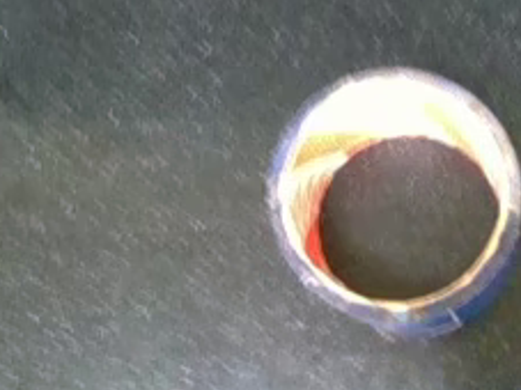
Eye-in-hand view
The tape roll at [382, 106] width?
92 mm.
Guess how far the tape roll at [382, 106] is from the lens.
286 mm.
